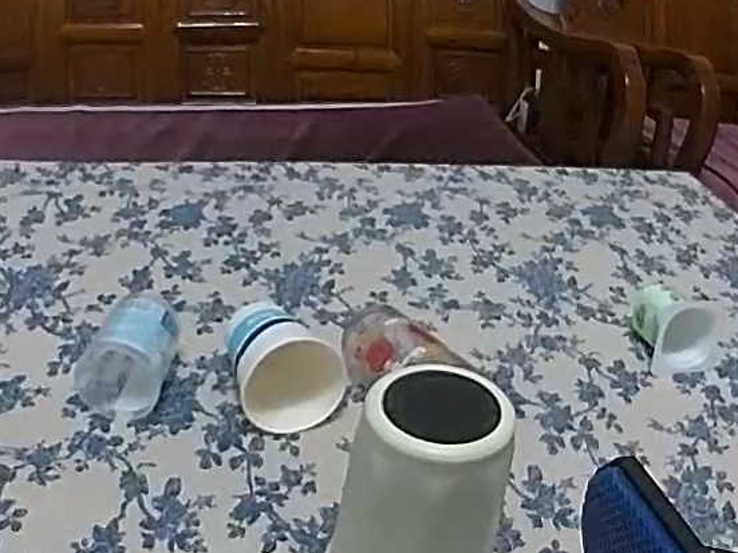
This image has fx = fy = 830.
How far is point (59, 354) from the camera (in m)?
0.62
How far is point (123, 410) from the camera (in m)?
0.56
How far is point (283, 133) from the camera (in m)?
1.40
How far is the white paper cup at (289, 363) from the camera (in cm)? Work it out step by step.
Actual span ≈ 6.9 cm
Endpoints: (236, 379), (337, 349)
Apparent span = sqrt((337 - 236)^2 + (379 - 349)^2) = 105 px
Depth = focal length * actual span / apparent span = 830 * 6.9 / 105 = 54.5 cm
